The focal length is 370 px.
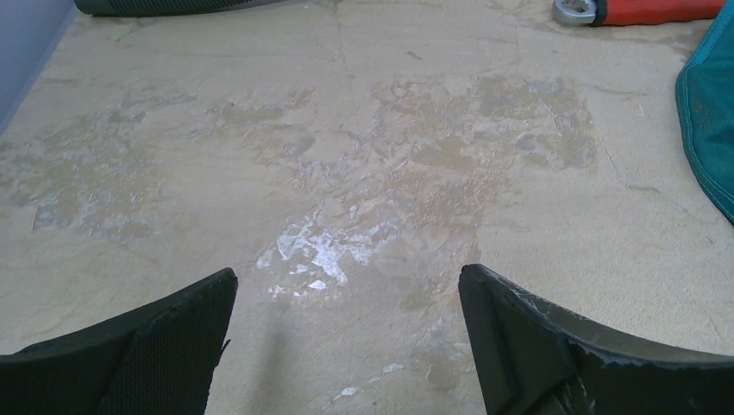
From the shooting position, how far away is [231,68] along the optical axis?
0.274 metres

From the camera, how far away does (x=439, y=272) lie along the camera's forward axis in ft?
0.632

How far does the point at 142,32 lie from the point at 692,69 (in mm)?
412

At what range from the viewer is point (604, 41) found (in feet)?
0.918

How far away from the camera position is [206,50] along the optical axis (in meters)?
0.285

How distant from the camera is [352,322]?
18.1 centimetres

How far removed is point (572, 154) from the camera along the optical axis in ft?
0.748

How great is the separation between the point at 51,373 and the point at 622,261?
227 millimetres

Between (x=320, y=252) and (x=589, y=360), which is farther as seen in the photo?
(x=320, y=252)

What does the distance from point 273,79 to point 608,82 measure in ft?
0.776

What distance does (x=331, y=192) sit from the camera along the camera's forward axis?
218mm

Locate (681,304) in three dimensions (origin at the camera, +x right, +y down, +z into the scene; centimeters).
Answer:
(15.2, 4.6, 18.1)

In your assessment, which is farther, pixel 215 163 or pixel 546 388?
pixel 215 163

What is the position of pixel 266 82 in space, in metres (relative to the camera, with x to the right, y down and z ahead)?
(-0.076, -0.092, 0.266)

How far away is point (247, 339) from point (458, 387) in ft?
0.332

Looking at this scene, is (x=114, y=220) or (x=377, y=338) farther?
(x=114, y=220)

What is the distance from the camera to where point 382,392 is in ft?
0.543
